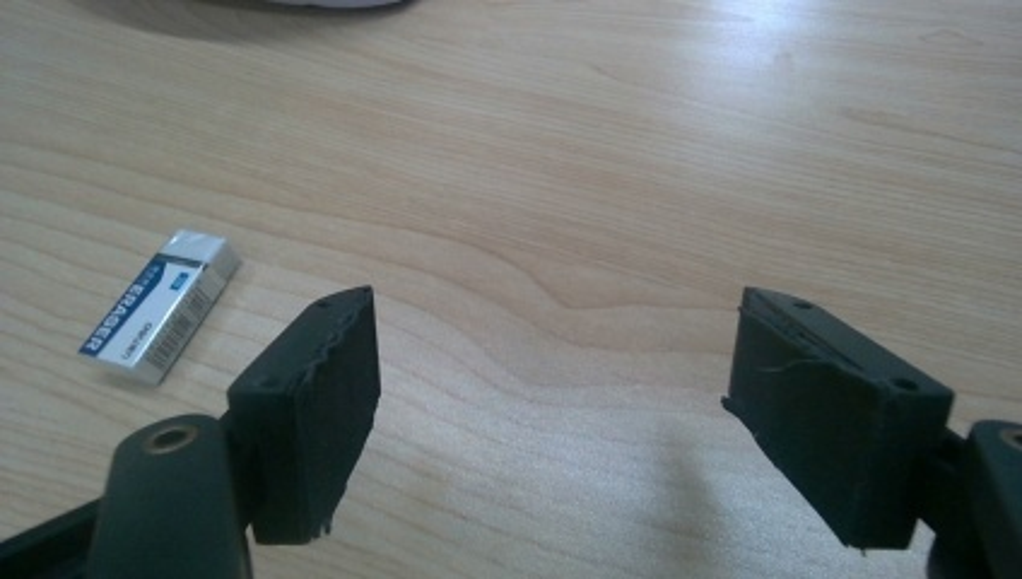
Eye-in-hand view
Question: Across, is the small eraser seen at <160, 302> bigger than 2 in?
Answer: Nope

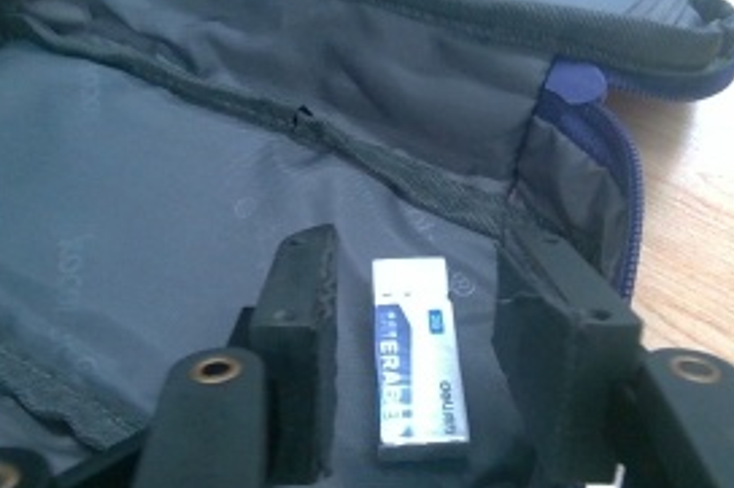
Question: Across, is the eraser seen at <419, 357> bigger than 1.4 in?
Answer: Nope

